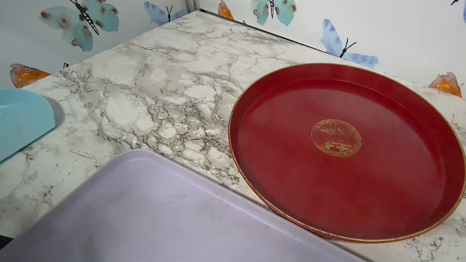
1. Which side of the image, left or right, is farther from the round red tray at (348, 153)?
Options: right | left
left
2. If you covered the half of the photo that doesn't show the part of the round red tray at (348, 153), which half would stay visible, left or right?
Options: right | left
right
